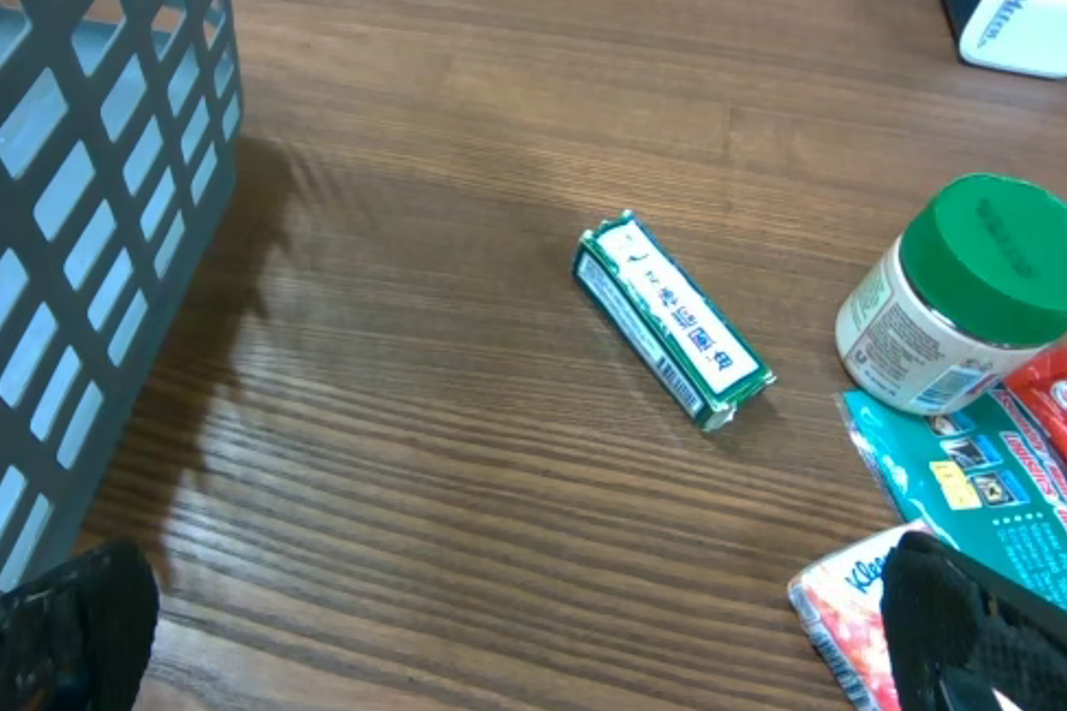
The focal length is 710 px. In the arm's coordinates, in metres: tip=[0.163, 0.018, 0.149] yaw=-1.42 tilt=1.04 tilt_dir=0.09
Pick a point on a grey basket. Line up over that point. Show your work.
Grey basket: pixel (31, 95)
Where the gripper would land: (469, 698)
Offset right in the picture ≈ -0.114 m
Offset up in the picture ≈ 0.109 m
Picture right, in the arm's axes = (cos(yaw), sin(yaw)) = (cos(-1.42), sin(-1.42)) = (0.150, -0.989)
Picture up, in the arm's axes = (-sin(yaw), cos(yaw)) = (0.989, 0.150)
Move = offset right × picture right + offset up × picture up = -0.114 × (0.150, -0.989) + 0.109 × (0.989, 0.150) = (0.091, 0.129) m
Target = tip + move = (0.163, 0.018) + (0.091, 0.129) = (0.254, 0.147) m
Length of the move = √(0.091² + 0.129²) = 0.158 m
Lined up before the move (within 0.02 m)? 0.158 ≥ 0.02, so no
